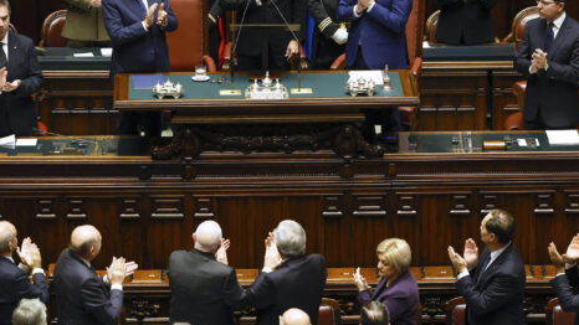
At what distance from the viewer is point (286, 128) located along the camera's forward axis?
58.9 ft

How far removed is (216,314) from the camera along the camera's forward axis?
15640 mm

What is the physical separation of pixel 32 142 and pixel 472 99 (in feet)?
15.9

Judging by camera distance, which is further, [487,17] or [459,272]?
[487,17]

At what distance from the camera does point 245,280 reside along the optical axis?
57.5ft

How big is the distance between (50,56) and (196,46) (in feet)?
4.82

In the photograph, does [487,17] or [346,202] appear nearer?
[346,202]

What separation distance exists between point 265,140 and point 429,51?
4479 millimetres

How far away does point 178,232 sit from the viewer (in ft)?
59.0

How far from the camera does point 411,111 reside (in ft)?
66.4

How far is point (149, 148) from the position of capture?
18.3m

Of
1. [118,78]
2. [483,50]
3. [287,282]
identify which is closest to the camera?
[287,282]

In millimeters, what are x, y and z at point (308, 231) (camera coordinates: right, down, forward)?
(121, 434, 18019)

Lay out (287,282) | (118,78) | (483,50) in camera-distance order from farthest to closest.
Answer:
1. (483,50)
2. (118,78)
3. (287,282)

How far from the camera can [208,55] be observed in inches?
834

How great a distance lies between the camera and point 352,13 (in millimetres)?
19767

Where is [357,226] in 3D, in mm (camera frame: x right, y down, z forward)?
(427, 404, 18053)

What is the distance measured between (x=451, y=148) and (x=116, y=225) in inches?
86.3

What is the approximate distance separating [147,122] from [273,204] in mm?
1575

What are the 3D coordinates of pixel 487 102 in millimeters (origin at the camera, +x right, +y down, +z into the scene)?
(1540, -468, 22248)

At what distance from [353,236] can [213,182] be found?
964mm

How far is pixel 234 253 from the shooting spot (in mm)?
18046

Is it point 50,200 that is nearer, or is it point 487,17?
point 50,200
